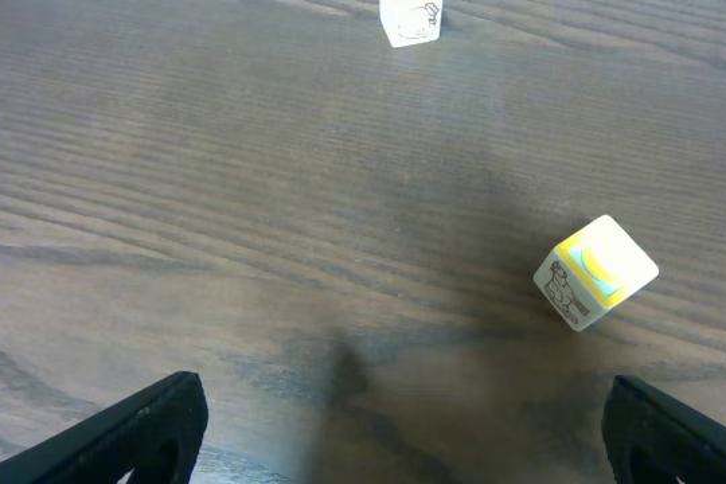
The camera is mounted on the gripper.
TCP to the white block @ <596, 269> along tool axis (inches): 3
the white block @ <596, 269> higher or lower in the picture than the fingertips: higher
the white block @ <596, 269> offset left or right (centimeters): right by 7
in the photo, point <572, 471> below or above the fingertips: below
